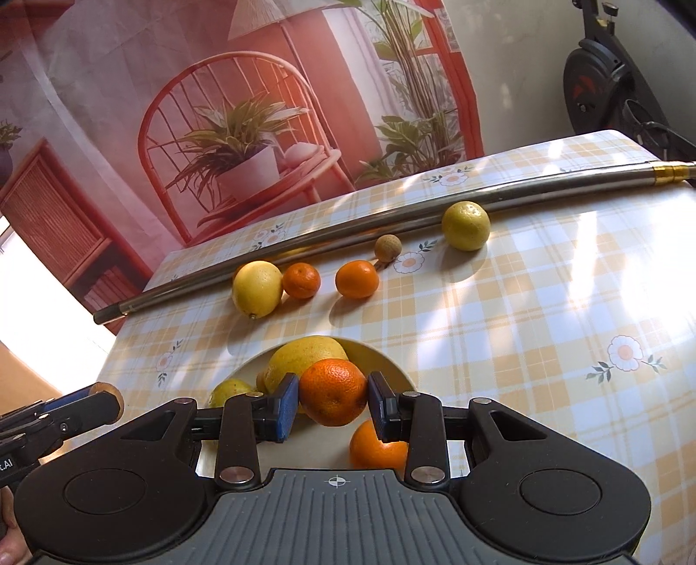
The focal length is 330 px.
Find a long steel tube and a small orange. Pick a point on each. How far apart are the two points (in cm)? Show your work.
Long steel tube: pixel (593, 181), depth ≈ 24.6 cm
Small orange: pixel (356, 279), depth ≈ 29.0 cm
Difference across the image ≈ 28.0 cm
Depth difference = 29.0 - 24.6 = 4.4 cm
Total distance = sqrt(difference across the image^2 + depth difference^2) = sqrt(28.0^2 + 4.4^2) = 28.3 cm
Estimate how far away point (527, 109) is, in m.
1.01
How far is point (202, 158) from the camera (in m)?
0.60
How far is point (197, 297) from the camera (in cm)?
44.3
